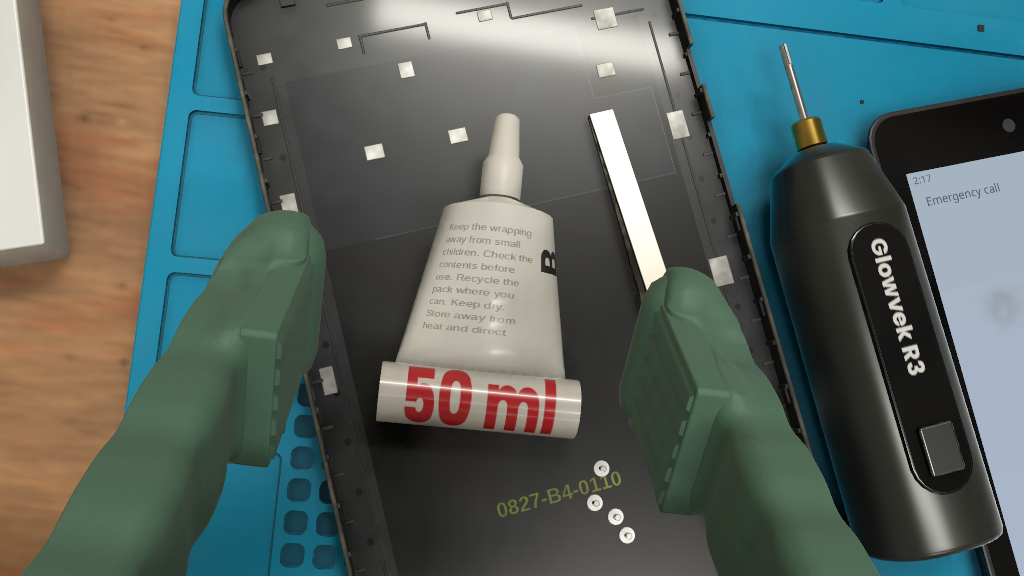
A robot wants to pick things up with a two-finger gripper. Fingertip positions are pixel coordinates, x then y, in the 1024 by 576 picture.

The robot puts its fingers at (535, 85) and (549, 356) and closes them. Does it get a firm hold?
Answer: No

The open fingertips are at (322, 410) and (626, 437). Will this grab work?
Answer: Yes

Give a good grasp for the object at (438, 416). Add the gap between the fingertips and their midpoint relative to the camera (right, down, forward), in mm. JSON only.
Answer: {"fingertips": [[466, 487], [500, 169]], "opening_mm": 83, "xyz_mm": [-7, 9, 233]}

